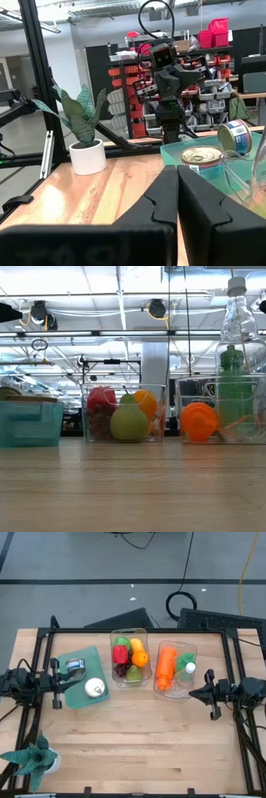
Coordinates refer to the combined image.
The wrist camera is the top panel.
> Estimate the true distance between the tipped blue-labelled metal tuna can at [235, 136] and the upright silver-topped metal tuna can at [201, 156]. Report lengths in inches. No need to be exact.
My estimate is 4 in.
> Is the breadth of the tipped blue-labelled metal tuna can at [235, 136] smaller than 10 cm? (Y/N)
Y
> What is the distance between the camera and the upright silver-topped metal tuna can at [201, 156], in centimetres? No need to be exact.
About 46 cm from the camera.
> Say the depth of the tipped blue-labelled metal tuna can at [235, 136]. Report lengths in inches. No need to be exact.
20 in.
